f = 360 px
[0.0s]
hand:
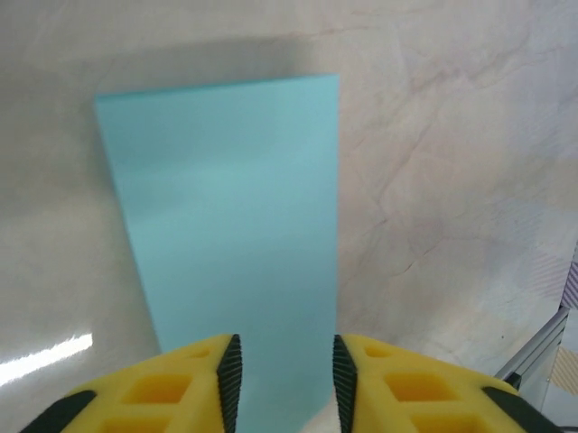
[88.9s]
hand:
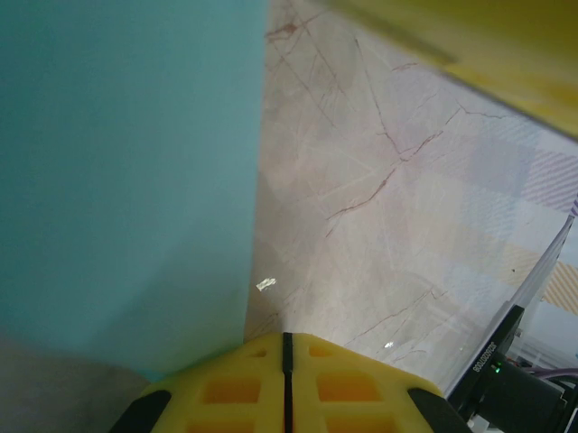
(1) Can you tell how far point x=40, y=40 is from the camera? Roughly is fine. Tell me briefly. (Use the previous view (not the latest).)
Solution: Approximately 10 centimeters.
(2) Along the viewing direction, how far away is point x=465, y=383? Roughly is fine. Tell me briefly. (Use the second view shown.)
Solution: 33 centimeters.
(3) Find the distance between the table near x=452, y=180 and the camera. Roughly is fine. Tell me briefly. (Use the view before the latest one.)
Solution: Approximately 26 centimeters.
